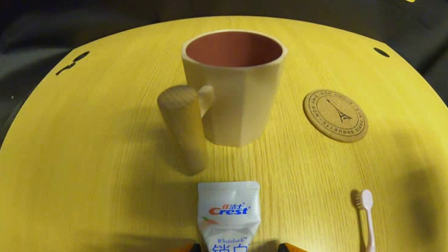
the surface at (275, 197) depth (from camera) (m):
0.15
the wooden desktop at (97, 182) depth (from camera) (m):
0.17
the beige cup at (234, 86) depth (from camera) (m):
0.12
